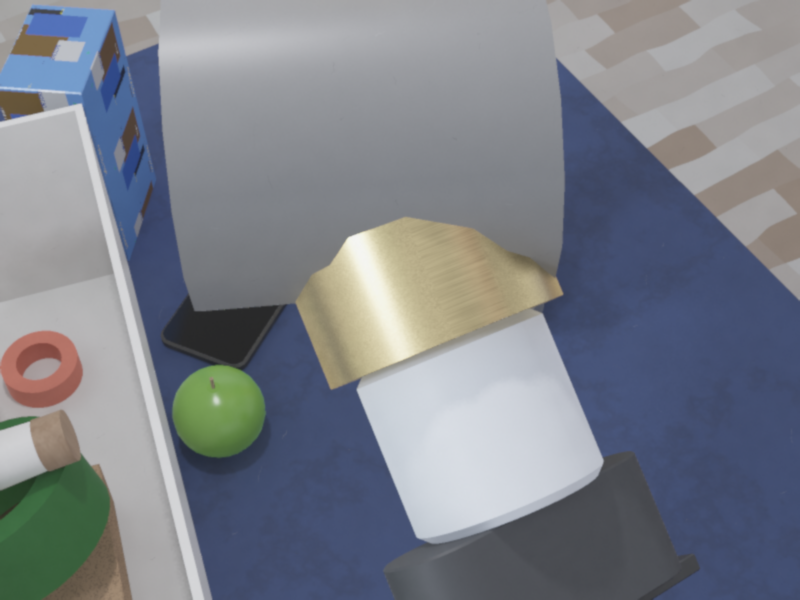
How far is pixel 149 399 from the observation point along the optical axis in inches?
29.02

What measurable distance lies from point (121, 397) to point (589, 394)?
0.328 metres

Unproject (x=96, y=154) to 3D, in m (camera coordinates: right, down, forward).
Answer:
(-0.211, -0.101, 0.931)

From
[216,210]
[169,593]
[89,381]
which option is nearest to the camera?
[216,210]

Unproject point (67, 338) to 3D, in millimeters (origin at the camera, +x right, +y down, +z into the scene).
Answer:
(-236, 27, 950)

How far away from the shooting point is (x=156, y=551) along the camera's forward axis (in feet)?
2.839

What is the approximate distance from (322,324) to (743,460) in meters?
0.570

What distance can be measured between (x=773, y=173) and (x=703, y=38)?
0.319m

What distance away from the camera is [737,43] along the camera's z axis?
87.93 inches

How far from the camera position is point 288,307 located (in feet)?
3.250

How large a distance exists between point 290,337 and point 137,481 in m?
0.155

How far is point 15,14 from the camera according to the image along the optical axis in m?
2.326

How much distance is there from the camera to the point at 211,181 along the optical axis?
14.74 inches

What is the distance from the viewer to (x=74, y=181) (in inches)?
36.54

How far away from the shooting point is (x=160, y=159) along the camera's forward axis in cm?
108.8

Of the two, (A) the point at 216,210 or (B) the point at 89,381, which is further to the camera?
(B) the point at 89,381

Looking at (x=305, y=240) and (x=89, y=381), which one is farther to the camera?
(x=89, y=381)

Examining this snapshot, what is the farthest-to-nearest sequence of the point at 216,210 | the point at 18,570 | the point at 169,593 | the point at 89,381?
the point at 89,381, the point at 169,593, the point at 18,570, the point at 216,210

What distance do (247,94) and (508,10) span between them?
0.079 metres

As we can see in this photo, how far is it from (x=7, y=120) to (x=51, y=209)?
0.225 feet

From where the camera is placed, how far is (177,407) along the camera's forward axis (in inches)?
34.79

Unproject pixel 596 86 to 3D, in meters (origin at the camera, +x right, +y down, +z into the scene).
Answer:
(0.320, -0.347, 2.178)

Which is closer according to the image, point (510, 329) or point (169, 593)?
point (510, 329)
